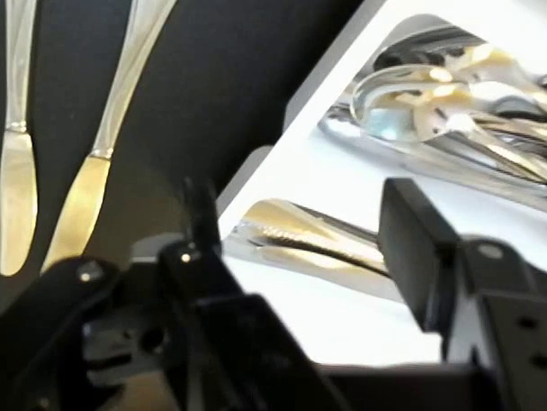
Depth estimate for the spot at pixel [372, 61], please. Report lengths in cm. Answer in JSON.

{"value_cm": 24.5}

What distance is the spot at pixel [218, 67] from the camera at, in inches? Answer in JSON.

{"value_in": 10.7}

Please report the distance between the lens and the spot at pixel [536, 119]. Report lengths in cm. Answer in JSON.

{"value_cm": 29.6}

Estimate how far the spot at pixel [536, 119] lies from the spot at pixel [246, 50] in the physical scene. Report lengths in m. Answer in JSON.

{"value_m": 0.127}

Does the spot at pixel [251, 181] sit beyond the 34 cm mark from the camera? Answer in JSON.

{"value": false}

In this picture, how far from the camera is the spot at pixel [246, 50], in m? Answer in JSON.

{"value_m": 0.266}

